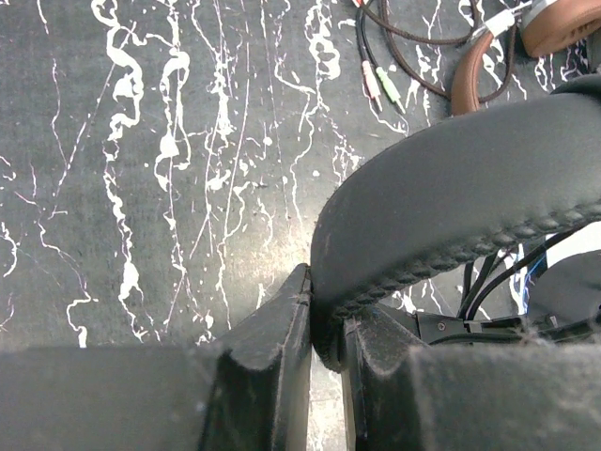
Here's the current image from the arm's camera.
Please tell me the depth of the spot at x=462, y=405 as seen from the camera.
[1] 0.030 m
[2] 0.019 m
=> 1
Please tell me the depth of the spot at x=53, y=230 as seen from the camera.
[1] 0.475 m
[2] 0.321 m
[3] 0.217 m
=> 2
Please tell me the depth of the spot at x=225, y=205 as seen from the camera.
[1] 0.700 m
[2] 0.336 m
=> 2
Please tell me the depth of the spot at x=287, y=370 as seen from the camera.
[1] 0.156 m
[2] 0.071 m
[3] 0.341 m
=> 2
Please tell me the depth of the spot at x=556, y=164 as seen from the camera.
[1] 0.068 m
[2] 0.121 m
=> 1
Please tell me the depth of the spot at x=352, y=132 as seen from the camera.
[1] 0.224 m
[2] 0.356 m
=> 2
